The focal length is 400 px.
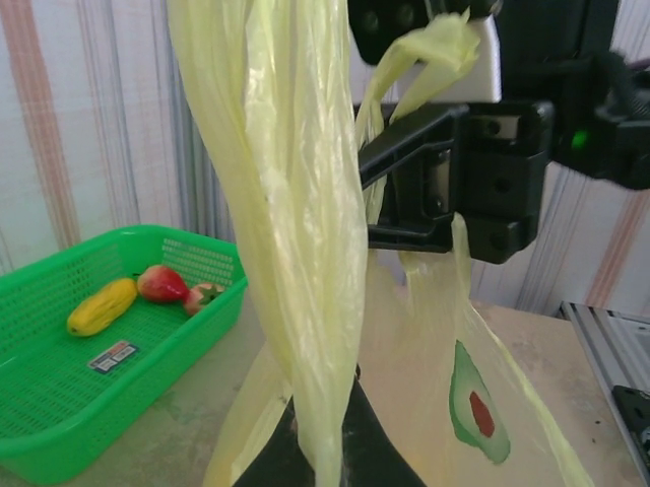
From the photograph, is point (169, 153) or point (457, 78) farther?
point (169, 153)

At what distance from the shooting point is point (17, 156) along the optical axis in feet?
1.580

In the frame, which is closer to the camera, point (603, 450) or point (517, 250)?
point (517, 250)

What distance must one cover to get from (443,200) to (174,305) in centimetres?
52.5

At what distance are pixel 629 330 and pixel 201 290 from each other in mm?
678

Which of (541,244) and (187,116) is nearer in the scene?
(541,244)

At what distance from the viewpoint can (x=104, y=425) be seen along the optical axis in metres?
0.361

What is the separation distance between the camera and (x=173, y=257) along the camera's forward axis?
63.5 centimetres

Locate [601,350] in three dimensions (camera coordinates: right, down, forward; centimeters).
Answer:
(42.1, 16.4, 58.6)

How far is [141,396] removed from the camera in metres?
0.404

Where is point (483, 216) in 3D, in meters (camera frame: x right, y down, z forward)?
(0.072, -0.011, 0.173)

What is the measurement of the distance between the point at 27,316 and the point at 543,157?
0.588 metres

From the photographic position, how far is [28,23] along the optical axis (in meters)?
0.466

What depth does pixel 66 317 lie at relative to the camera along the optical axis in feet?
1.784

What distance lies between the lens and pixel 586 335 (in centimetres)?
61.8

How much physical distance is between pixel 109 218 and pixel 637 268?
873 millimetres

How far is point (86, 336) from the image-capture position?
0.528m

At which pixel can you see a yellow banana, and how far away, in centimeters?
(103,307), 53.2 centimeters
